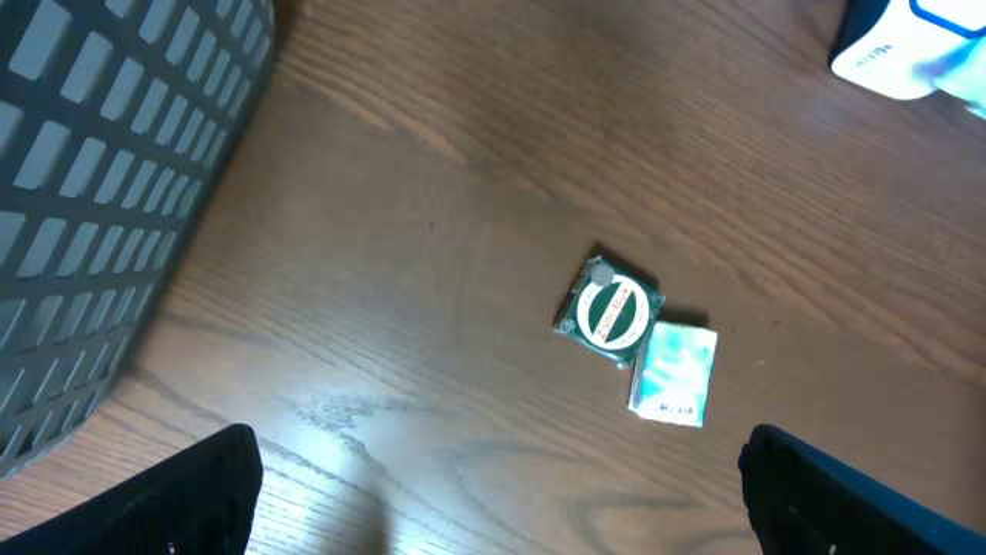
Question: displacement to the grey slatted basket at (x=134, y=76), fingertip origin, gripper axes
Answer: Looks like 6 inches to the left, 2 inches up and 6 inches forward.

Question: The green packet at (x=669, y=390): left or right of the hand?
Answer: Right, I think.

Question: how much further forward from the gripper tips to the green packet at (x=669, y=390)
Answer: Looks like 9 inches.

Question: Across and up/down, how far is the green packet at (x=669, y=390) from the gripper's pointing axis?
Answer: To line the gripper up with the green packet at (x=669, y=390) in its own frame, it should move 5 inches to the right and 7 inches down.

